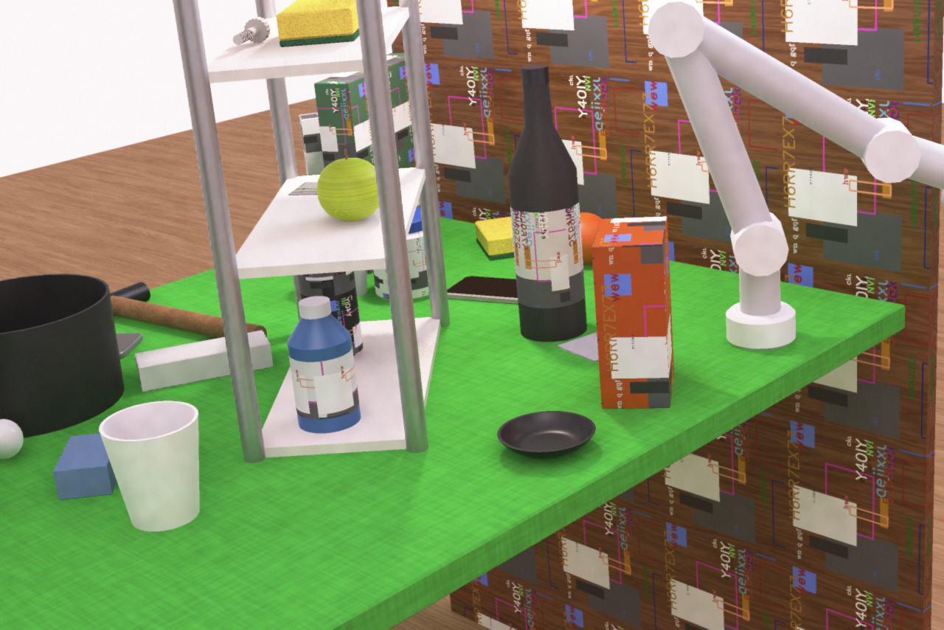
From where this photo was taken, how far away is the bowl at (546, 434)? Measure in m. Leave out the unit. 1.35
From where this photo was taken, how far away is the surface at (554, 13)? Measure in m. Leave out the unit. 1.90
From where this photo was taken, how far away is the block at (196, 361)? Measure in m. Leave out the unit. 1.57
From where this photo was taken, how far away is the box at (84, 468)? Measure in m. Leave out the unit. 1.31
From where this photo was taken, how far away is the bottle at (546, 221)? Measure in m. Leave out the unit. 1.55
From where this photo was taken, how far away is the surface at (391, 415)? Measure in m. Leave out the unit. 1.41
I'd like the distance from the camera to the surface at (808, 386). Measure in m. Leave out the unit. 1.78
